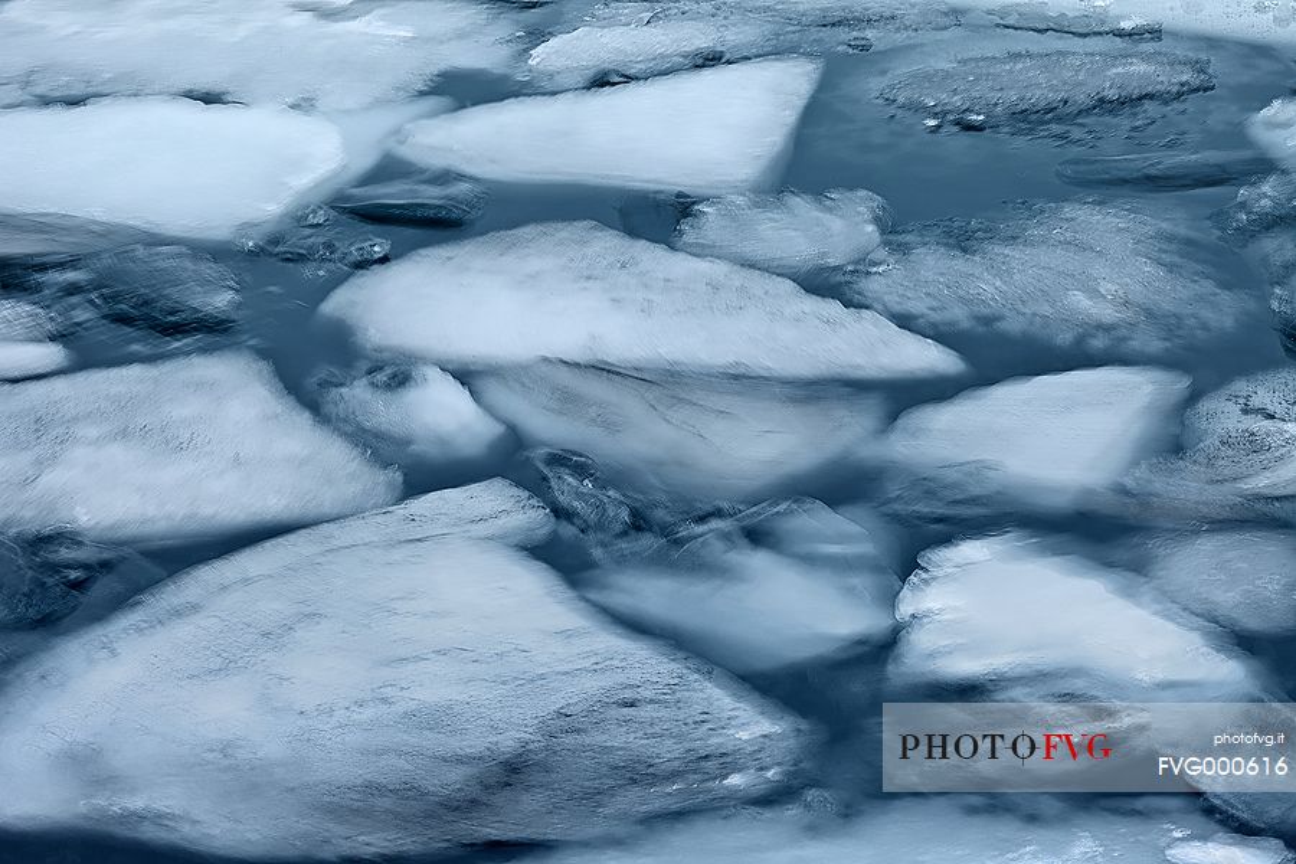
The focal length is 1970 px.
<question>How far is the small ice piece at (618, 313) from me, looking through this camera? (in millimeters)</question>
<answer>Approximately 3480 mm.</answer>
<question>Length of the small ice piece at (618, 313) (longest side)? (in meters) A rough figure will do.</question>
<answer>I'd guess 1.10 m.</answer>
